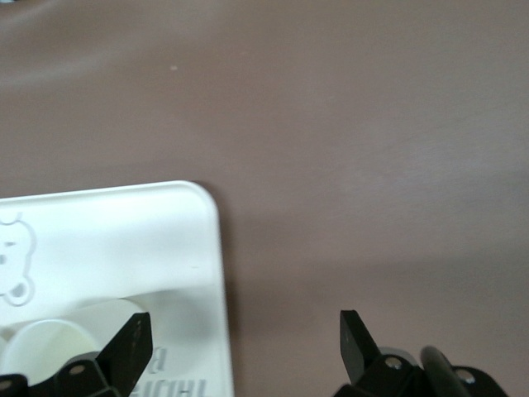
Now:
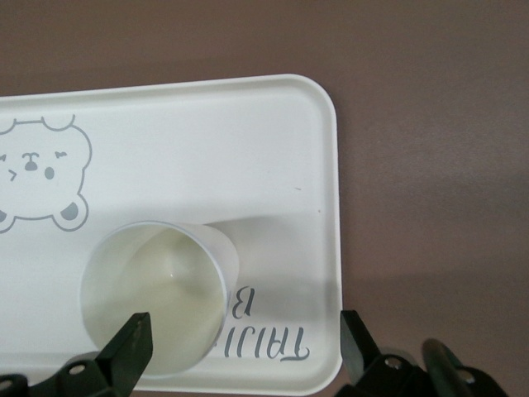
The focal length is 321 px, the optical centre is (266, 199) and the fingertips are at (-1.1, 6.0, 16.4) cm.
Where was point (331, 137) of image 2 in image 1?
[214, 227]
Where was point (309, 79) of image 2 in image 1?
[193, 184]
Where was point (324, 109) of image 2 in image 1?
[208, 205]
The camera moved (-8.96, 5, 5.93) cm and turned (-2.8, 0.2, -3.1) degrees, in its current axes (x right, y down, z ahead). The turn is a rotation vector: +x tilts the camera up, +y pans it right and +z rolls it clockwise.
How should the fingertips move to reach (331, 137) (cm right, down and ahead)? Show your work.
Match in image 1: (214, 227)
Lens distortion: small
With the camera's turn undone = (214, 227) rotated by (2.8, -0.2, 3.1) degrees = (212, 208)
Disparity in x = 212 - 331 = -119 px
Pixels from centre = 212 - 266 = -54 px
Depth = (focal length * move right - pixels from centre * move ahead) / disparity = (321 * (-8.96) - (-54) * 5.93) / (-119) = (-2876.16 - (-320.22)) / (-119) = -2555.94 / (-119) = 21.5 cm
Right of the camera = (x - centre x) * depth / focal length = (331 - 266) * 21.5 / 321 = 4.4 cm
Down from the camera = (y - centre y) * depth / focal length = (137 - 199) * 21.5 / 321 = -4.2 cm
From the fingertips = (right, down, depth) - fingertips = (4.4, -4.2, 21.5) - (-1.1, 6.0, 16.4) = (5.5, -10.2, 5.1) cm
Is that point where the fingertips would close? no
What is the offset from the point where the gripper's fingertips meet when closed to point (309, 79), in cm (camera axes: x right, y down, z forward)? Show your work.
Match in image 1: (193, 184)
Lens distortion: small
With the camera's turn undone = (193, 184) rotated by (2.8, -0.2, 3.1) degrees = (193, 164)
Disparity in x = 193 - 309 = -116 px
Pixels from centre = 193 - 266 = -73 px
Depth = (focal length * move right - pixels from centre * move ahead) / disparity = (321 * (-8.96) - (-73) * 5.93) / (-116) = (-2876.16 - (-432.89)) / (-116) = -2443.27 / (-116) = 21.1 cm
Right of the camera = (x - centre x) * depth / focal length = (309 - 266) * 21.1 / 321 = 2.8 cm
Down from the camera = (y - centre y) * depth / focal length = (79 - 199) * 21.1 / 321 = -7.9 cm
From the fingertips = (right, down, depth) - fingertips = (2.8, -7.9, 21.1) - (-1.1, 6.0, 16.4) = (3.9, -13.9, 4.7) cm
Is that point where the fingertips would close? no
